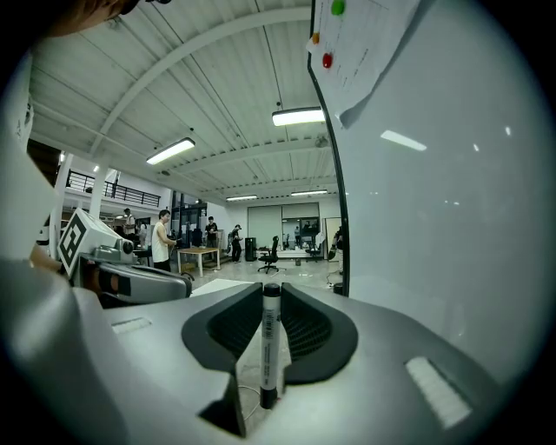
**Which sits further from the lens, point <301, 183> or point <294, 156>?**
Point <301, 183>

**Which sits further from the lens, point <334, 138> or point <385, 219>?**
Point <334, 138>

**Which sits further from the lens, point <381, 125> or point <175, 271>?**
Point <175, 271>

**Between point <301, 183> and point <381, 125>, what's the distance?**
Approximately 4.34 metres

